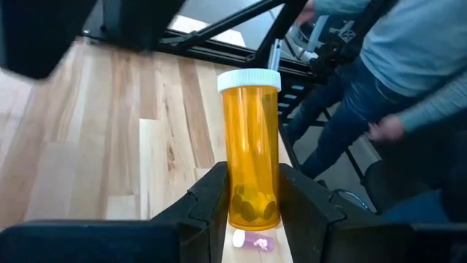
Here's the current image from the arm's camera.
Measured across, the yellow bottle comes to 2.0 centimetres.
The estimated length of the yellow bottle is 6.4 centimetres.
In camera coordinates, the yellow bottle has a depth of 9.3 centimetres.
